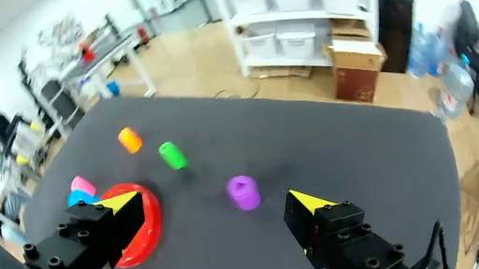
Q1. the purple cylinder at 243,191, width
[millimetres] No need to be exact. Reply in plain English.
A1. 38 mm

